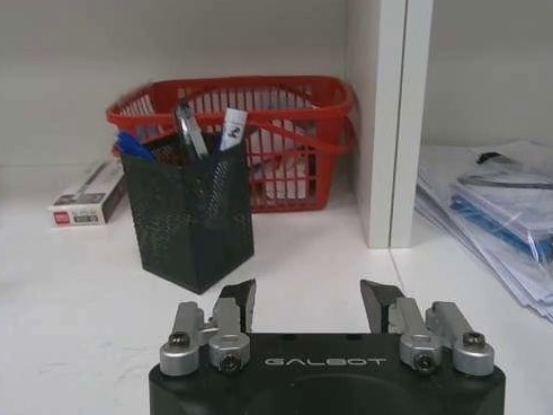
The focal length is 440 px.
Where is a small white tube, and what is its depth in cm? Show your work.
Position in the image: (234, 120)
Edge pixels: (230, 147), (236, 109)
Span in pixels = √((236 − 230)² + (147 − 109)²) = 38 px
Physical span ≈ 3.0 cm
Depth = focal length × physical span ÷ span in pixels = 440 × 3.0 ÷ 38 = 34.7 cm
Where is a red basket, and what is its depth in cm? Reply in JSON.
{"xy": [297, 123], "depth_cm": 42.7}
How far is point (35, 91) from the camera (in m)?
0.585
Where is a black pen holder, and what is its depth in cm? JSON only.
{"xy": [189, 206], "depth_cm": 32.2}
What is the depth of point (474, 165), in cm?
48.9
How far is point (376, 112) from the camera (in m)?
0.350
